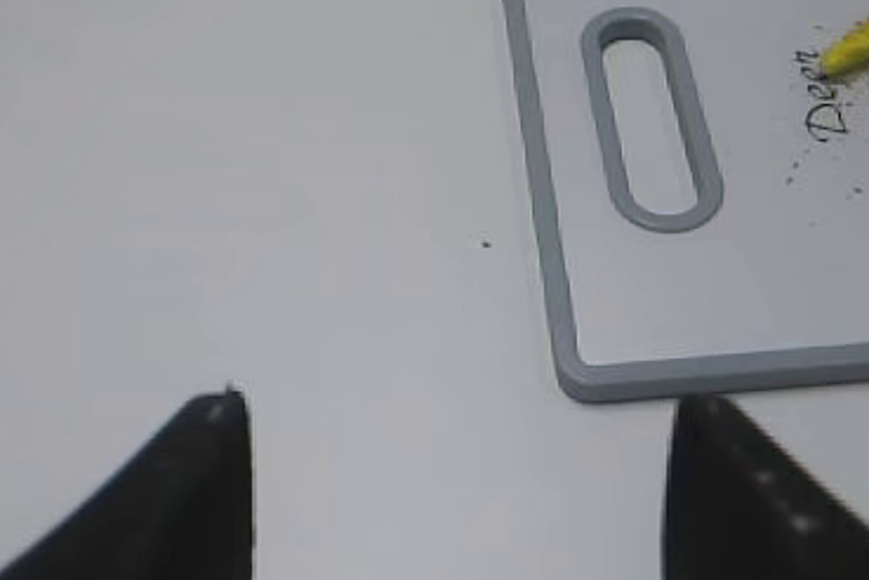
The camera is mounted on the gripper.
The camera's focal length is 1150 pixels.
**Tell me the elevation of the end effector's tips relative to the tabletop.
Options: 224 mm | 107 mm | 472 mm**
224 mm

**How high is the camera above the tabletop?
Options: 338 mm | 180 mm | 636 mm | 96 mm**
338 mm

